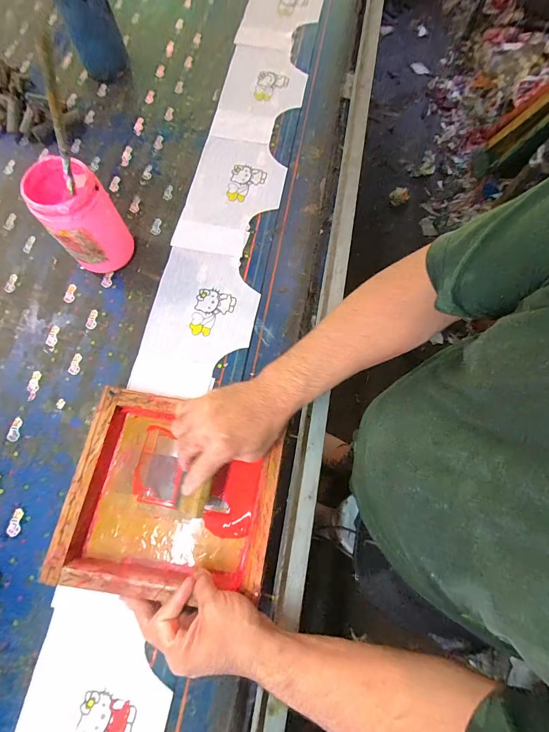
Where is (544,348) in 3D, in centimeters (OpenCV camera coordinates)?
(18.0, -1.2, 22.3)

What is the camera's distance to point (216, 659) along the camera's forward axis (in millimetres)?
351

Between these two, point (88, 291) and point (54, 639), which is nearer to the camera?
point (54, 639)

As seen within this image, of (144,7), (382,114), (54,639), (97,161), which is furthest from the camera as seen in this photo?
(382,114)

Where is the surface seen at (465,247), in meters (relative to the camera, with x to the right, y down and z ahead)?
(0.182, -0.113, 0.319)

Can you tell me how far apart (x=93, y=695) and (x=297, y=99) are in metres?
1.026

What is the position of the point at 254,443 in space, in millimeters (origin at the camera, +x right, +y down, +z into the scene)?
(-22, 86, 378)

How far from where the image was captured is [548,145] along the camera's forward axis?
124.8 centimetres

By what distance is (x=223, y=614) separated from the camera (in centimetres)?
36.1

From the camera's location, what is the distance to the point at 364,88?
30.34 inches

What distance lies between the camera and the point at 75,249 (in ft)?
1.655

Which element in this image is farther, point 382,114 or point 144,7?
point 382,114

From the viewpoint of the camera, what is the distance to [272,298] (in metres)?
0.568

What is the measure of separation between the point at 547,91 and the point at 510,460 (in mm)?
1800

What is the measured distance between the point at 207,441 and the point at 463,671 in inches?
13.39

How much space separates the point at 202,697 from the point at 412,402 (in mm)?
432

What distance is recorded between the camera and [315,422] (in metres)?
0.532

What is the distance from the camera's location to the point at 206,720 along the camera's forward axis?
406 millimetres

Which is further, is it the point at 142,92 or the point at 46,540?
the point at 142,92

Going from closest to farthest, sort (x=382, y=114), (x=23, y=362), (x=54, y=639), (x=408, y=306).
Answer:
1. (x=408, y=306)
2. (x=54, y=639)
3. (x=23, y=362)
4. (x=382, y=114)

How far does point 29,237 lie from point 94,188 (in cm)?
23.4

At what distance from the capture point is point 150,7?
2.589 ft

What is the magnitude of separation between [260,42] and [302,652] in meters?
1.092
